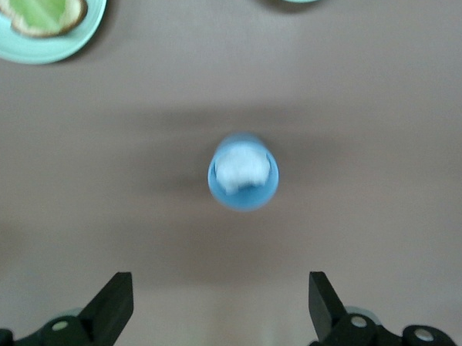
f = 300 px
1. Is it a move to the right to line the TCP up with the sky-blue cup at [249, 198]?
Yes.
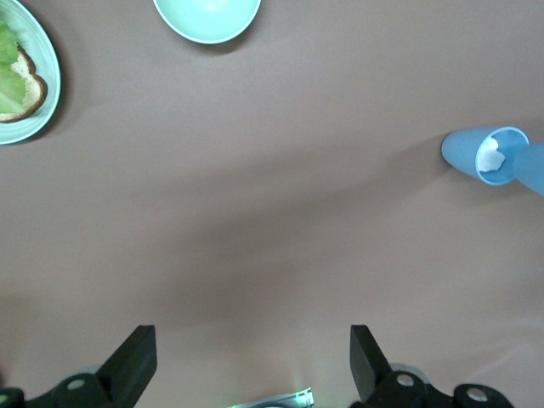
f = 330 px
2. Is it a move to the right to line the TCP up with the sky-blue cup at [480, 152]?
Yes.
